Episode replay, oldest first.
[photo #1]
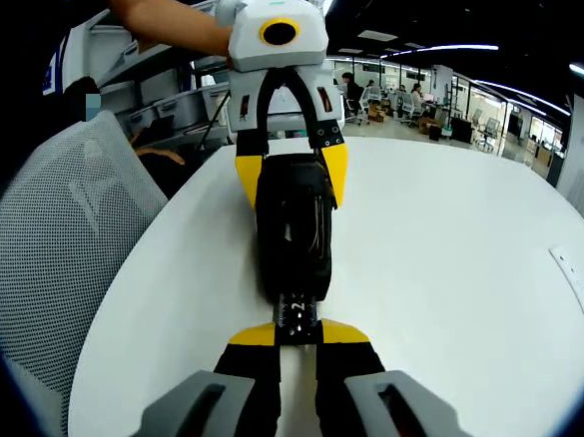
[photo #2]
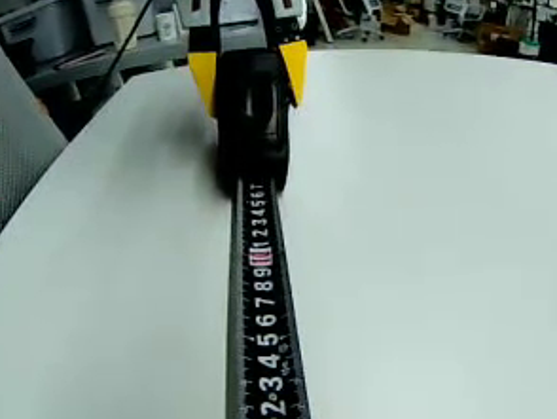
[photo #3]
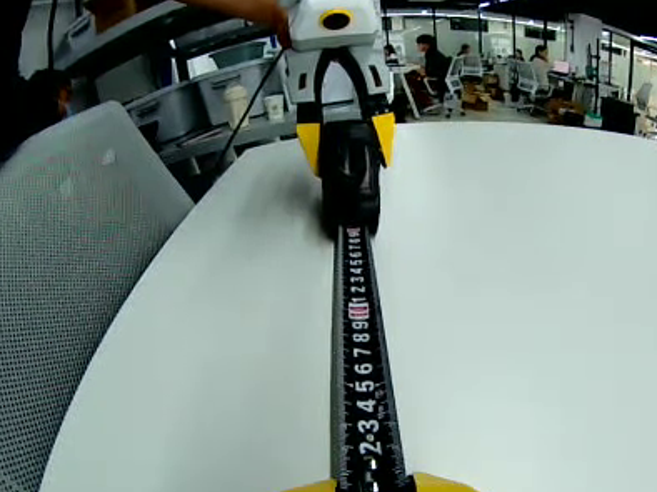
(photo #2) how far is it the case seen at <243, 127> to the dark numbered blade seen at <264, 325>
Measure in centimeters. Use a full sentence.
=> distance from the case seen at <243, 127> to the dark numbered blade seen at <264, 325> is roughly 13.0 centimetres
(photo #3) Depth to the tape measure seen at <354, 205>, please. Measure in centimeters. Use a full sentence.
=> The depth at the tape measure seen at <354, 205> is 26.7 centimetres.
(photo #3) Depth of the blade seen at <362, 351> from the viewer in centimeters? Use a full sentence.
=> The blade seen at <362, 351> has a depth from the camera of 16.5 centimetres.
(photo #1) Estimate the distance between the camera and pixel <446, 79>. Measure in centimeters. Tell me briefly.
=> Pixel <446, 79> is at a depth of 349.6 centimetres.
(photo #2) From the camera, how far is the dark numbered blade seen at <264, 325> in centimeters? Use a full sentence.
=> The image puts the dark numbered blade seen at <264, 325> at a depth of 15.6 centimetres.
